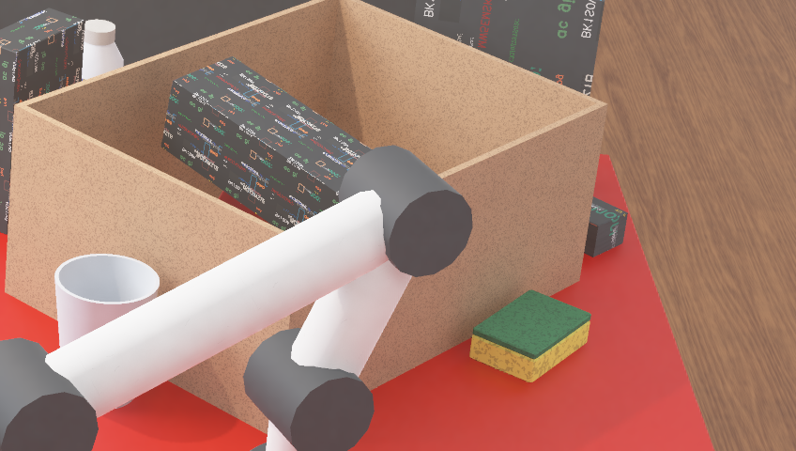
Depth of the sponge @ (529, 335) from the viewer? A rough figure will do.
The sponge @ (529, 335) sits about 2.2 m away.

What's the distance to the box @ (257, 143) from the camera position? A rough figure will do.
Somewhere near 2.1 m.

Out of point (449, 252) and point (592, 158), which is closer in?
Point (449, 252).

What's the range from the camera to point (87, 171)? A rough figure will do.
It's 2.1 m away.

